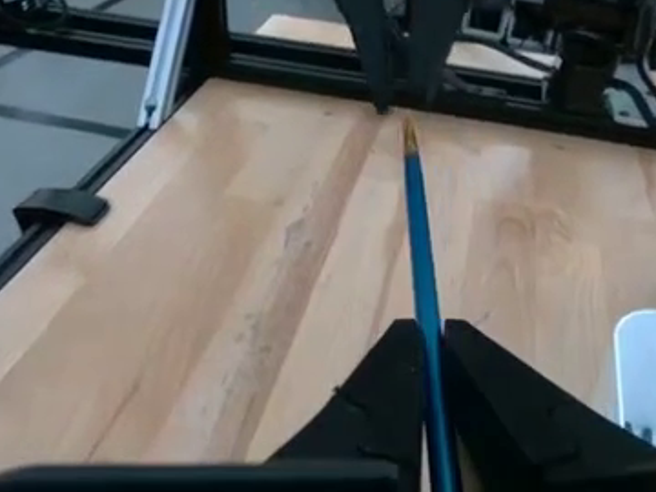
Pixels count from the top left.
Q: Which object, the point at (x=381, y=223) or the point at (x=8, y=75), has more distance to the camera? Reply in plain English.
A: Comparing how far the point at (x=381, y=223) and the point at (x=8, y=75) are from the camera, the farther is the point at (x=8, y=75).
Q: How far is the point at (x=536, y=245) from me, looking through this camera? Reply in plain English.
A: The point at (x=536, y=245) is at a depth of 16 in.
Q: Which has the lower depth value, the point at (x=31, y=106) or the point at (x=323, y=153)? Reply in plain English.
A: The nearer to the camera, of the point at (x=31, y=106) and the point at (x=323, y=153), is the point at (x=323, y=153).
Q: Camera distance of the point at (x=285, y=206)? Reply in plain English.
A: The estimated depth of the point at (x=285, y=206) from the camera is 17 in.
